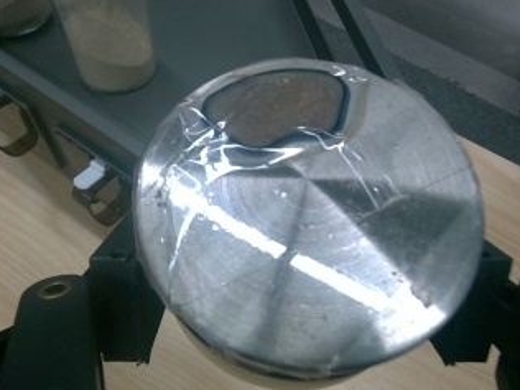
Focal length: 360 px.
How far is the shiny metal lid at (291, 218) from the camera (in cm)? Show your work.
Actual size ≈ 6.4 cm
Endpoints: (134, 218), (482, 218)
Size in the image = 482 − 134 = 348 px
Distance from the camera = focal length × actual size ÷ size in the image = 360 × 6.4 ÷ 348 = 6.6 cm
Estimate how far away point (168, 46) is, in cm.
27.6
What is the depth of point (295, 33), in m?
0.302
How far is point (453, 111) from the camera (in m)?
1.346
